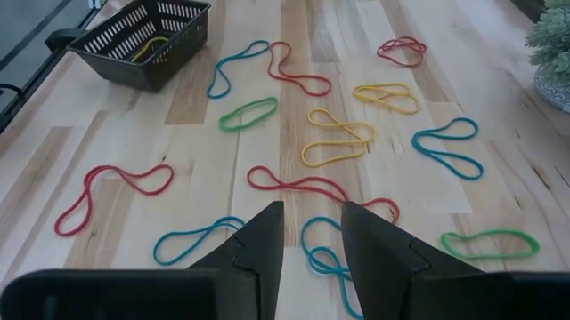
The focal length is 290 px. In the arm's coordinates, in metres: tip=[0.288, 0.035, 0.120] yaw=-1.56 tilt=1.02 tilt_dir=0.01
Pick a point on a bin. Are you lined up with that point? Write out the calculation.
Bin: at (143, 34)
Where the gripper would land if lowered vertically: (300, 297)
Offset right in the picture ≈ -0.222 m
Offset up in the picture ≈ 0.352 m
Picture right, in the arm's axes = (cos(yaw), sin(yaw)) = (cos(-1.56), sin(-1.56)) = (0.011, -1.000)
Picture up, in the arm's axes = (-sin(yaw), cos(yaw)) = (1.000, 0.011)
Move = offset right × picture right + offset up × picture up = -0.222 × (0.011, -1.000) + 0.352 × (1.000, 0.011) = (0.350, 0.226) m
Goal = tip + move = (0.288, 0.035) + (0.350, 0.226) = (0.638, 0.261) m
Length of the move = √(0.350² + 0.226²) = 0.417 m
Lined up (within 0.02 m)? 0.417 ≥ 0.02, so no
